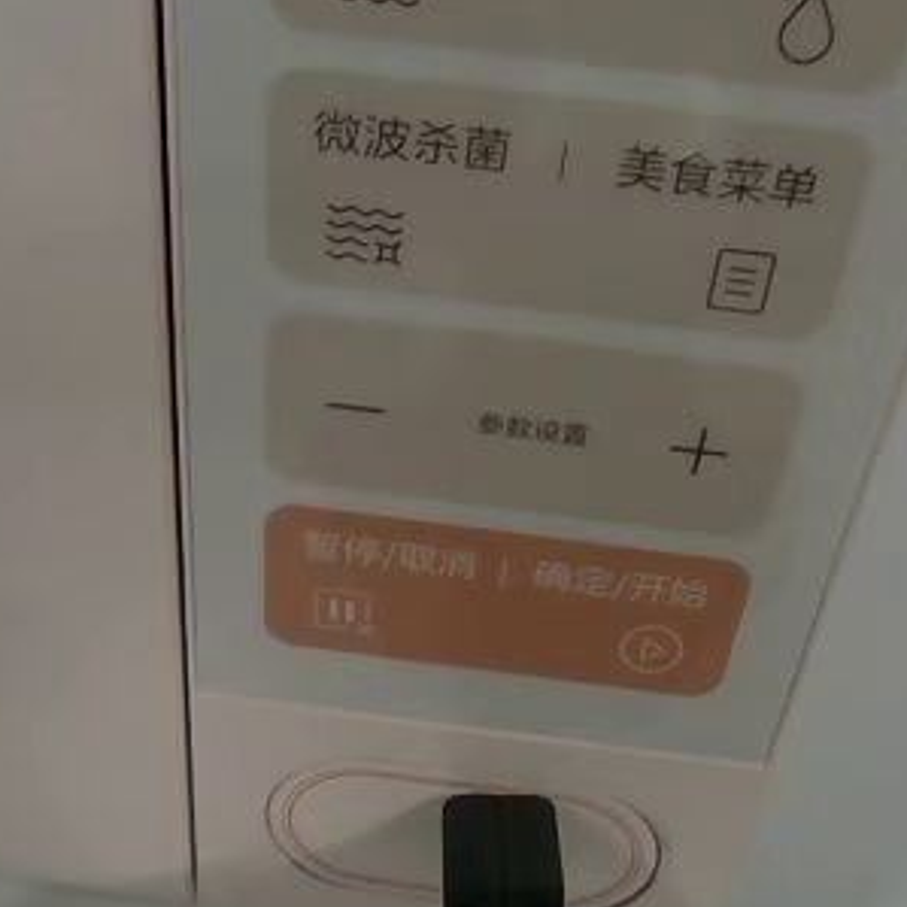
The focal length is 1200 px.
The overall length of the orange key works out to six centimetres.
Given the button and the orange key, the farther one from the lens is the button.
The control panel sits twelve centimetres from the camera.
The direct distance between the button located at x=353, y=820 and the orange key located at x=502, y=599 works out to five centimetres.
